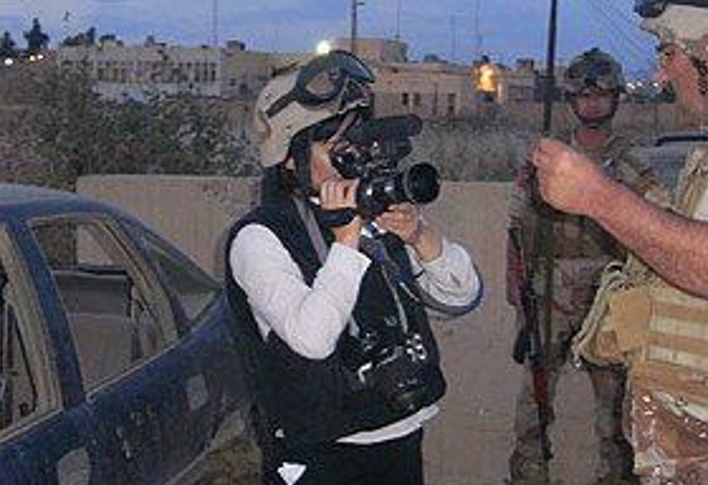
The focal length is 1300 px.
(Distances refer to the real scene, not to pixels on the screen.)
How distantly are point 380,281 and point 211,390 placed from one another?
173 cm

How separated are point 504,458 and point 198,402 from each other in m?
2.10

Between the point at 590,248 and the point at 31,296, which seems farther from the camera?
the point at 590,248

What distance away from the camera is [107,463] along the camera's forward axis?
3.63 metres

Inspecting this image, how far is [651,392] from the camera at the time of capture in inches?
106

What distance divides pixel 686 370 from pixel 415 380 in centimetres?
59

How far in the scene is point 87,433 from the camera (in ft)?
11.7

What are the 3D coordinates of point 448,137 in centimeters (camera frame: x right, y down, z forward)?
(194, -214, 2644)

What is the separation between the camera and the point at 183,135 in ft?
33.1

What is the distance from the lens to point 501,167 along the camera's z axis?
66.8 feet

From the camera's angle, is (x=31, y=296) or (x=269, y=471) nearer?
(x=269, y=471)

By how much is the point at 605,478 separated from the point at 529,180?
134 centimetres

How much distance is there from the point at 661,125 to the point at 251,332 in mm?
56912

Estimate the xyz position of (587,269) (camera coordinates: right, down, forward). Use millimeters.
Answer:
(1013, 116, 5560)

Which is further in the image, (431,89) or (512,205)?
(431,89)

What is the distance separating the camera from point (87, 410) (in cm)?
363

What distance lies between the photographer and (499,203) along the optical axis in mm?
6010

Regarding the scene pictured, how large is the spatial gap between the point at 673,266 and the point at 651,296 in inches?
10.6

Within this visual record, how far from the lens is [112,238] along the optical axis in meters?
4.47

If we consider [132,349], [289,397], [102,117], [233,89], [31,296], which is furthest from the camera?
[233,89]

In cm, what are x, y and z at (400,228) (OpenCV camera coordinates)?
(11, -3, 303)

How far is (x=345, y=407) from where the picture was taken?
9.34 ft

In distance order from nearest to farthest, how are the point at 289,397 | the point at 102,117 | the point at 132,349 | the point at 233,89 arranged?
the point at 289,397 < the point at 132,349 < the point at 102,117 < the point at 233,89
